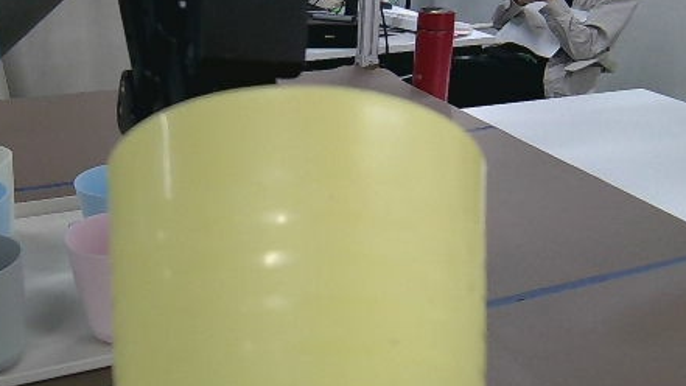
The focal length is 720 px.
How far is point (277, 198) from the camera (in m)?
0.127
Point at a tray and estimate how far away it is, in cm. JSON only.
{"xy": [63, 349], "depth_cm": 54.4}
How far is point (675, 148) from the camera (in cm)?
126.9
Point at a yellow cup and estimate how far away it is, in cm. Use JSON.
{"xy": [297, 224], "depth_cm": 12.6}
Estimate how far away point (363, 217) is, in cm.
12.8
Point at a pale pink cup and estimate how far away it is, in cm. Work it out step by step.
Pixel: (87, 237)
Edge pixels: (86, 219), (91, 331)
Apparent size = sqrt((91 - 86)^2 + (331 - 219)^2) = 112 px
Real size: about 8.5 cm
Depth = focal length * real size / apparent size = 720 * 8.5 / 112 = 54.6 cm
